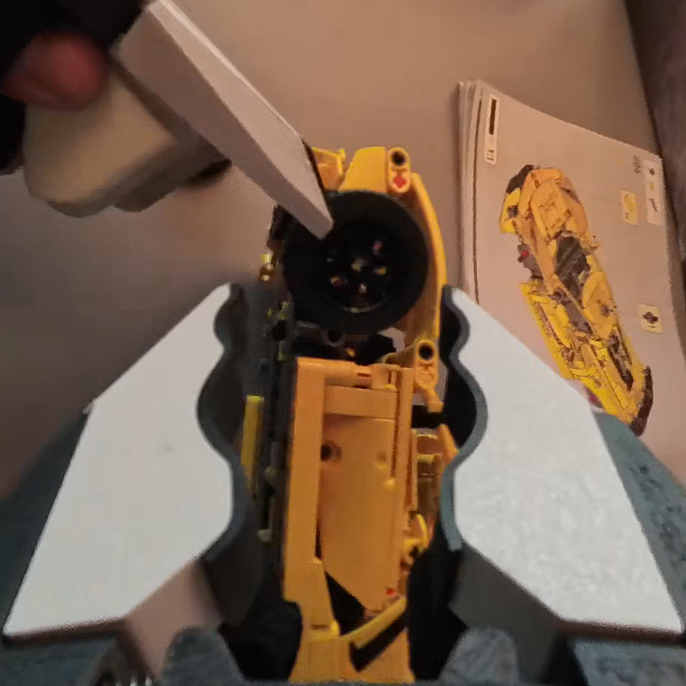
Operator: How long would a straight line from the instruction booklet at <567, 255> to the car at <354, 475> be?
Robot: Close to 28.4 cm.
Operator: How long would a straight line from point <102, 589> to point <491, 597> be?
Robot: Close to 4.7 cm.
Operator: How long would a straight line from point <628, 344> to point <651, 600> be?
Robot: Close to 36.0 cm.
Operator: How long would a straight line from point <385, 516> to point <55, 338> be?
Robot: Close to 16.8 cm.
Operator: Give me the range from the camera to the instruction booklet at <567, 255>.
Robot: The depth is 37.9 cm.
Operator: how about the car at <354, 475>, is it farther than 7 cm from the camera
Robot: yes
